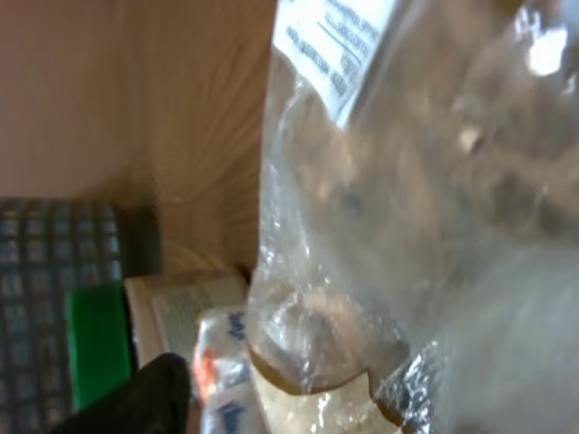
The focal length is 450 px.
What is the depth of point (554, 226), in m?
0.082
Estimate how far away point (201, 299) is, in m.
0.243
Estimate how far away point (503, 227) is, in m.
0.092
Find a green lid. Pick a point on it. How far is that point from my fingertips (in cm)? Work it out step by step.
Where the fingertips would meet: at (340, 378), depth ≈ 9.5 cm
Green lid: at (99, 338), depth ≈ 21.7 cm
Forward = object depth − fingertip depth = 21.7 − 9.5 = 12.2 cm
Right of the fingertips ≈ -11.7 cm
Down from the fingertips ≈ 2.6 cm
Total distance = √(forward² + right² + down²) = √(12.2² + (-11.7)² + 2.6²) = 17.1 cm
